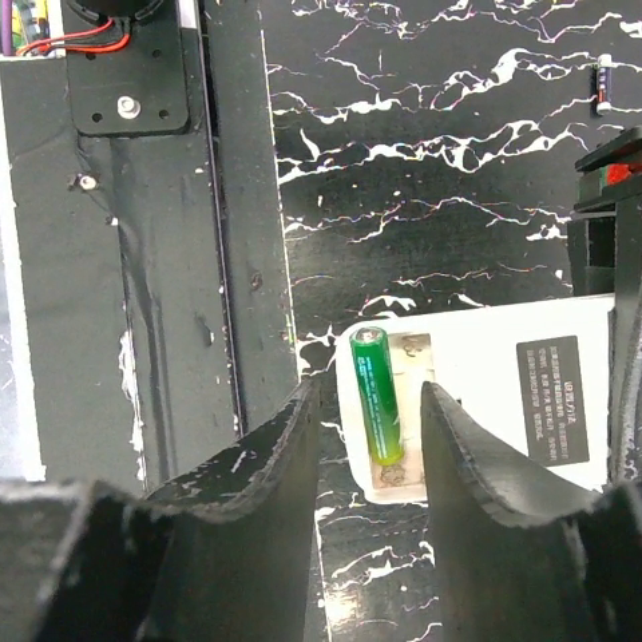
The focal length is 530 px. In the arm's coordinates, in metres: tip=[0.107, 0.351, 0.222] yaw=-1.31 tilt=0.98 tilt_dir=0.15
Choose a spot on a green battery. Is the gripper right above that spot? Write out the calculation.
Green battery: at (369, 344)
Going straight down, the gripper lands at: (373, 394)
Gap right in the picture ≈ -0.002 m
Gap up in the picture ≈ 0.014 m
Picture right, in the arm's axes = (cos(yaw), sin(yaw)) = (cos(-1.31), sin(-1.31)) = (0.258, -0.966)
Picture up, in the arm's axes = (-sin(yaw), cos(yaw)) = (0.966, 0.258)
Move = gap right × picture right + gap up × picture up = -0.002 × (0.258, -0.966) + 0.014 × (0.966, 0.258) = (0.013, 0.006) m
Target = tip + move = (0.107, 0.351) + (0.013, 0.006) = (0.120, 0.357) m
Distance to move = √(0.013² + 0.006²) = 0.014 m
Lined up (within 0.02 m)? 0.014 < 0.02, so yes
